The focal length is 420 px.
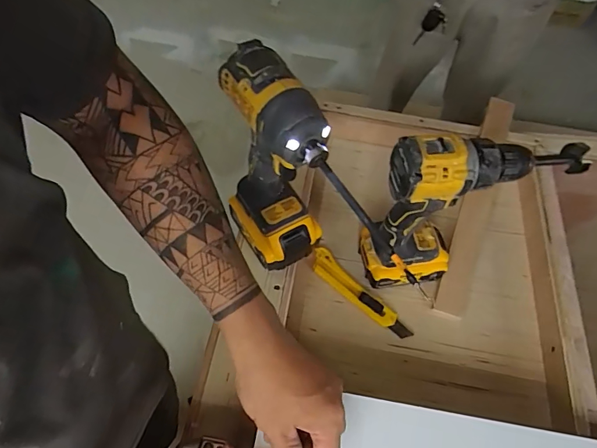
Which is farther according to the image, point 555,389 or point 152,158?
point 555,389

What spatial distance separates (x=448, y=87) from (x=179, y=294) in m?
1.013

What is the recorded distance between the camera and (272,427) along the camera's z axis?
1.159 ft

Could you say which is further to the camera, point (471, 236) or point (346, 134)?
point (346, 134)

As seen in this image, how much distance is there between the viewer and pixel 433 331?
22.11 inches

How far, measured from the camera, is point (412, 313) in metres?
0.573

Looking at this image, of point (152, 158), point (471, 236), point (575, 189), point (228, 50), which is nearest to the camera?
point (152, 158)

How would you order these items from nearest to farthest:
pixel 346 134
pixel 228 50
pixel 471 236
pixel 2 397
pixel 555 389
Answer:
pixel 2 397
pixel 555 389
pixel 471 236
pixel 346 134
pixel 228 50

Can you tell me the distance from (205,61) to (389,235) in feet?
5.645

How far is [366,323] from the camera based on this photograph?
56.0 cm

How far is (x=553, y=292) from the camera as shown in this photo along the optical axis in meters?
0.553

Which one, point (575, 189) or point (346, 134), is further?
point (575, 189)

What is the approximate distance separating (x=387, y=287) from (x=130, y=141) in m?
0.397

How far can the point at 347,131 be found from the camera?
736 mm

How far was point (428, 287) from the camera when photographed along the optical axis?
59.8 cm

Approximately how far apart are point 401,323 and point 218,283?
0.310 metres

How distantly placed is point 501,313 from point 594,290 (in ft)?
4.059

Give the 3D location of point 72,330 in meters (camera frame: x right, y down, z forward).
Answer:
(-0.165, 0.078, 0.309)

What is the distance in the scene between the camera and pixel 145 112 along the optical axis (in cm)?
33.5

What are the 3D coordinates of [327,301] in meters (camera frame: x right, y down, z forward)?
(0.040, 0.107, 0.576)

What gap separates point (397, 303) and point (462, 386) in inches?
5.14

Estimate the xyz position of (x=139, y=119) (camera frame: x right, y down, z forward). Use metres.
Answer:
(-0.124, -0.081, 0.333)

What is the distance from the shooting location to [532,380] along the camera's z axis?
1.745 feet
